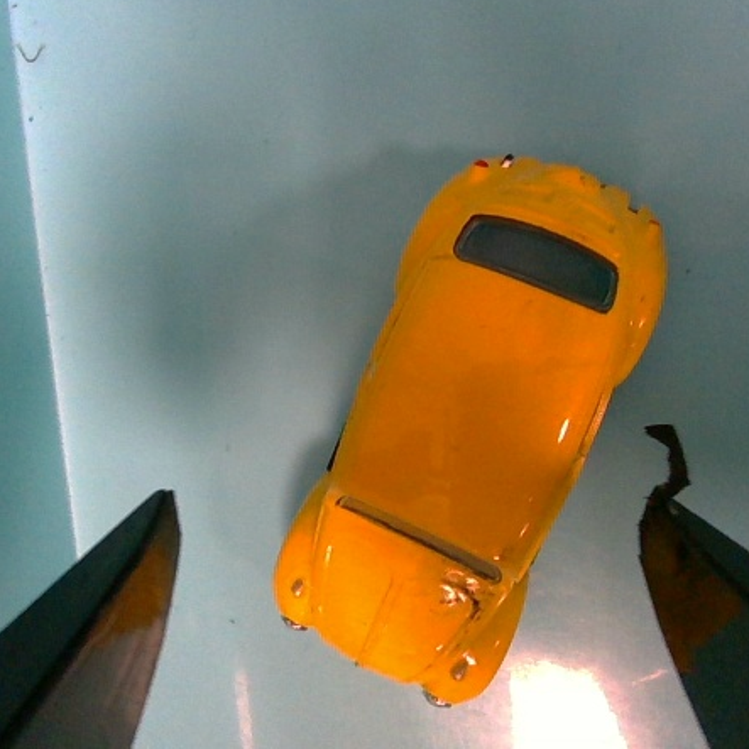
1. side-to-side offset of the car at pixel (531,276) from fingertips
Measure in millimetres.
20mm right
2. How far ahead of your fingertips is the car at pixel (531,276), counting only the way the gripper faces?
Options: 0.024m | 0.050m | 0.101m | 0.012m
0.012m
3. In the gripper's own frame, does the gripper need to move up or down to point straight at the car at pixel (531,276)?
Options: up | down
up
